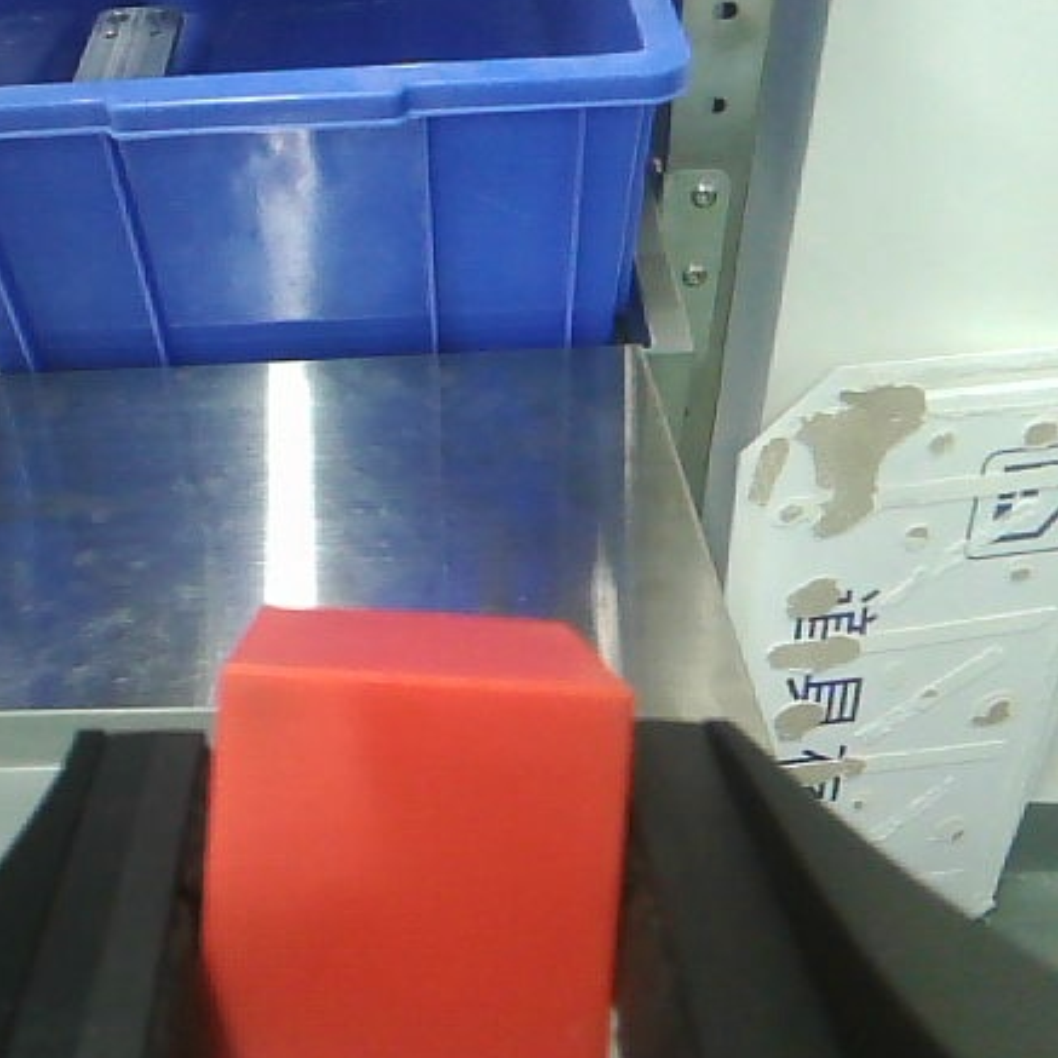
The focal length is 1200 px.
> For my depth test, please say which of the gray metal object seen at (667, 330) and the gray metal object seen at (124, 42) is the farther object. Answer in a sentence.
Comparing how far the gray metal object seen at (667, 330) and the gray metal object seen at (124, 42) are from the camera, the farther is the gray metal object seen at (124, 42).
